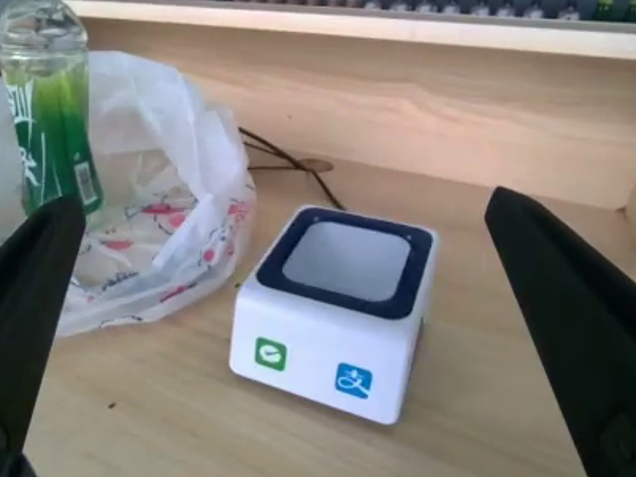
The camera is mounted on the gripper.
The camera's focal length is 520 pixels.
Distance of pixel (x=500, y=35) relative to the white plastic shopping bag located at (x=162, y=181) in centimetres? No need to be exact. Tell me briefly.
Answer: About 34 cm.
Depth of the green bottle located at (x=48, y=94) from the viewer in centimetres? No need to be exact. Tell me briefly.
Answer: That's 38 cm.
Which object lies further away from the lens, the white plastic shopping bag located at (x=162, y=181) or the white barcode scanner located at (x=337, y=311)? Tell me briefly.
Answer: The white plastic shopping bag, I'd say.
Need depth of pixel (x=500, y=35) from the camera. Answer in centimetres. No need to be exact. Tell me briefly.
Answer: It's 46 cm away.
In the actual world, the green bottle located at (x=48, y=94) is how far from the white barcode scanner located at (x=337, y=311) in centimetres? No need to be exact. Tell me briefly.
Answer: ~29 cm
